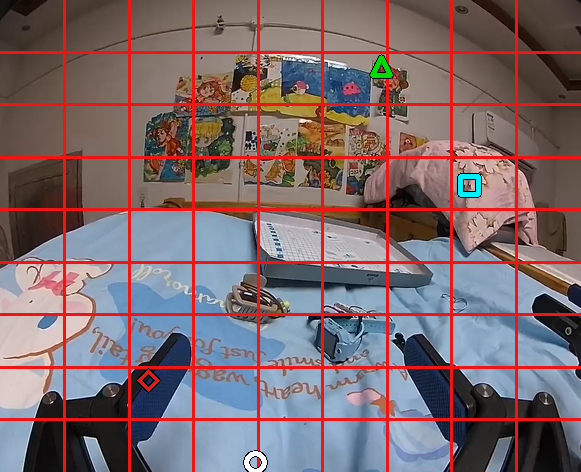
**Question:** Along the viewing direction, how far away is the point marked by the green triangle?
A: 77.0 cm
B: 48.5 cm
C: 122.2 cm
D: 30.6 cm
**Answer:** C

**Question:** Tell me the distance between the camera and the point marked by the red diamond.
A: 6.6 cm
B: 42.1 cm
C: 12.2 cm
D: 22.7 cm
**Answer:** A

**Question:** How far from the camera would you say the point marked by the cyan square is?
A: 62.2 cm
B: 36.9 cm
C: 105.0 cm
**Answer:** A

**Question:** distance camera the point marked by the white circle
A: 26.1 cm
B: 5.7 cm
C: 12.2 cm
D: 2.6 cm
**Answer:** C

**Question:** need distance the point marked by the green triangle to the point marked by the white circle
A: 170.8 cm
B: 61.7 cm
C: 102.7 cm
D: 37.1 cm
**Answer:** A

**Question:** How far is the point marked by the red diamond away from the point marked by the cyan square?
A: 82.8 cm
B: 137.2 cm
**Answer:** A

